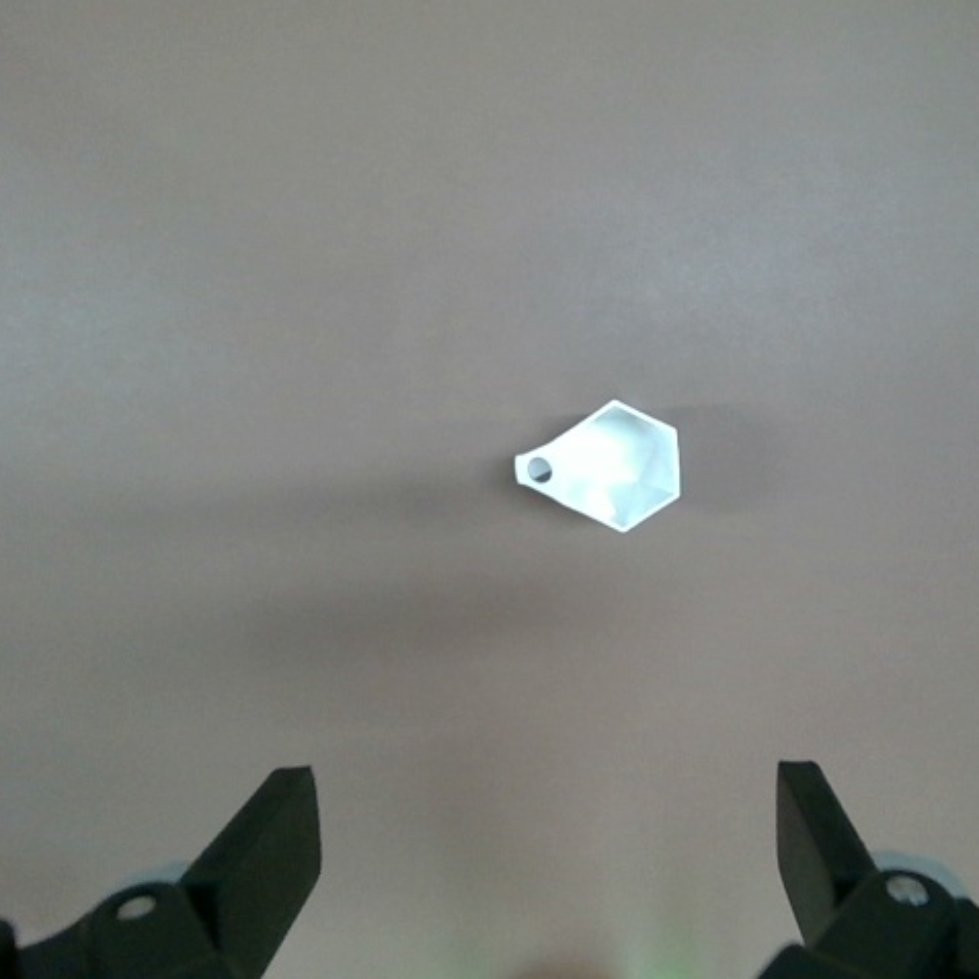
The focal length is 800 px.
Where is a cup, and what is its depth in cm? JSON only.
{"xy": [606, 464], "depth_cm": 60.4}
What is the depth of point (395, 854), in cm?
67.4
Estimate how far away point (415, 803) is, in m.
0.665
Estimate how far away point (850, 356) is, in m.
0.597
